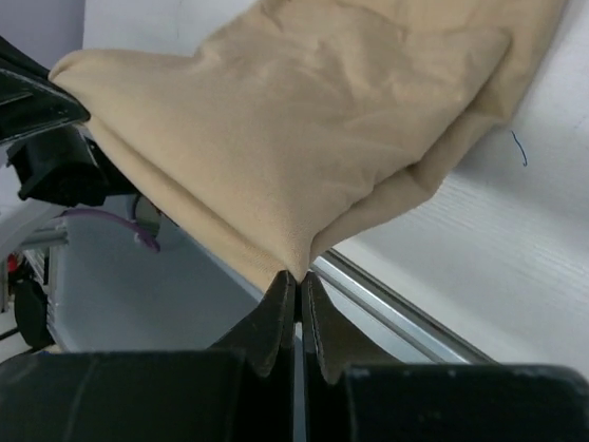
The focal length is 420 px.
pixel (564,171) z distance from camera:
0.232 m
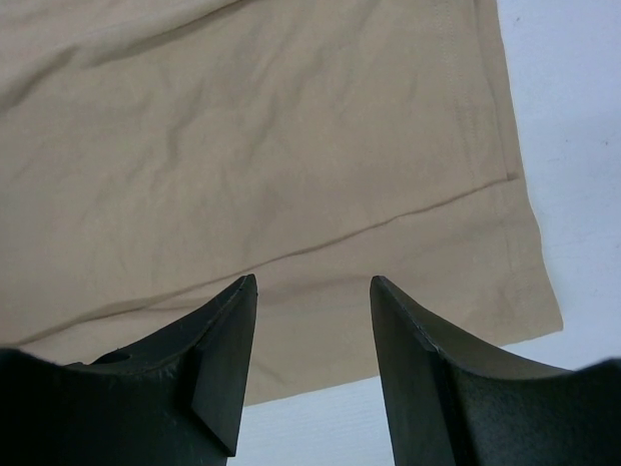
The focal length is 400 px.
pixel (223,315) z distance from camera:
0.101 m
